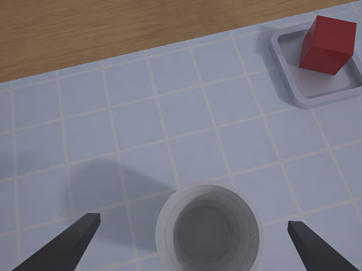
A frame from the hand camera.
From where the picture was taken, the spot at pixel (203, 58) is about 12.6 inches away.
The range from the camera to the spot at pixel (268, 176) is 10.6 inches.
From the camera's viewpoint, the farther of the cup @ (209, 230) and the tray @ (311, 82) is the tray.
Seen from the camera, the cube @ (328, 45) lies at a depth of 10.6 inches.
